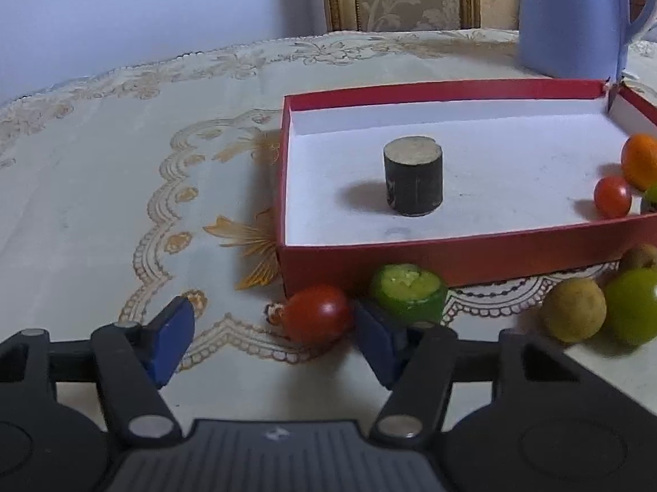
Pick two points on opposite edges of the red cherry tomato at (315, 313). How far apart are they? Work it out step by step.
Real size ≈ 2.4 cm
Edges: (309, 287), (323, 343)
Size in pixels = √((323 - 309)² + (343 - 287)²) = 58 px
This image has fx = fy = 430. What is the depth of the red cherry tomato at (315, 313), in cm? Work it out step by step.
Distance from the camera = focal length · real size / size in pixels = 430 · 2.4 / 58 = 17.8 cm
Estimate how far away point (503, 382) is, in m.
0.067
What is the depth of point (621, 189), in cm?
19.2
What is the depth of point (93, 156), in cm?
36.9
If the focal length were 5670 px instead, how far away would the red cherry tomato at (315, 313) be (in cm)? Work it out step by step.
Distance from the camera = focal length · real size / size in pixels = 5670 · 2.4 / 58 = 234.6 cm
